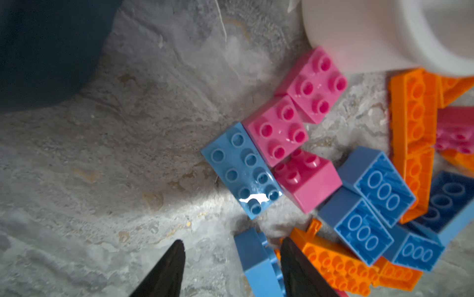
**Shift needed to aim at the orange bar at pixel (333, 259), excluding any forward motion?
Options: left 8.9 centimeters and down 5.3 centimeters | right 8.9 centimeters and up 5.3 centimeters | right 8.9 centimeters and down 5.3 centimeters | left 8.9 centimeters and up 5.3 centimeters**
right 8.9 centimeters and down 5.3 centimeters

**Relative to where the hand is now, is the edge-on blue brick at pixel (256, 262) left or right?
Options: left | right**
right

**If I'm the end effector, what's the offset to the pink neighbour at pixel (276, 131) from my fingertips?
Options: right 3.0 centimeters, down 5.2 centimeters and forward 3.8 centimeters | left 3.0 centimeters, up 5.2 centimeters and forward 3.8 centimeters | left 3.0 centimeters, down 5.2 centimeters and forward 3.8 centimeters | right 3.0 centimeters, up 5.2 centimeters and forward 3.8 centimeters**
right 3.0 centimeters, up 5.2 centimeters and forward 3.8 centimeters

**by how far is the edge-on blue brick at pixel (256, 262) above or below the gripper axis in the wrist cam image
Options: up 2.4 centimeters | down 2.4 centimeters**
down 2.4 centimeters

